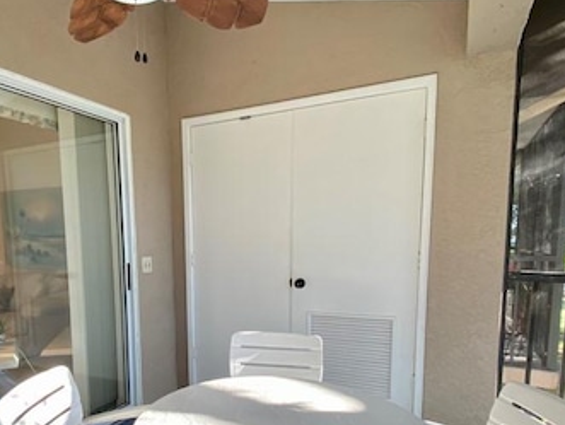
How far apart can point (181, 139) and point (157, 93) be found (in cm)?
37

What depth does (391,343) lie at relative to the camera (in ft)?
9.51

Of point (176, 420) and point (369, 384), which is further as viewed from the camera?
point (369, 384)

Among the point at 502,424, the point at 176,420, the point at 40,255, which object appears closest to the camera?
the point at 176,420

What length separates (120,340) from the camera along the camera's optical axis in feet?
9.88

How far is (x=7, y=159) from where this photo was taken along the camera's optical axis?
2426mm

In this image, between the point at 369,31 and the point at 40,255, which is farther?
the point at 369,31

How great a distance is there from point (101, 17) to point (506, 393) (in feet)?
6.35

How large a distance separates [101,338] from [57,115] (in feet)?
4.92

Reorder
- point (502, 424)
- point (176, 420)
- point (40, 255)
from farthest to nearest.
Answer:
1. point (40, 255)
2. point (502, 424)
3. point (176, 420)

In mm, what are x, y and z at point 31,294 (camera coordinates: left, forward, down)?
(1558, 2515, 501)

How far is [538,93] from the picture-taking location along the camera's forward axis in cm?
287

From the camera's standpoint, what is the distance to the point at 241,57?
3306mm

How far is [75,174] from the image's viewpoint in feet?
9.30

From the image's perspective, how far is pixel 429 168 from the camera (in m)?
2.87

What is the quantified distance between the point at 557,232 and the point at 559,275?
0.23 meters

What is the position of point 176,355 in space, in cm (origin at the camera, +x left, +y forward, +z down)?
(88, 345, 118)

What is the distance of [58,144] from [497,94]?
2531 millimetres

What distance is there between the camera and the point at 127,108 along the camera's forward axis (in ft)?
10.2

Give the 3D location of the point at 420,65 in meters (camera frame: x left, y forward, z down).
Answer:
(-0.74, 2.94, -0.80)

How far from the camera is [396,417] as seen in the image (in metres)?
1.47

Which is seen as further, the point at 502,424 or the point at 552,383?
the point at 552,383

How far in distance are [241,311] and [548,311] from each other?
185 cm
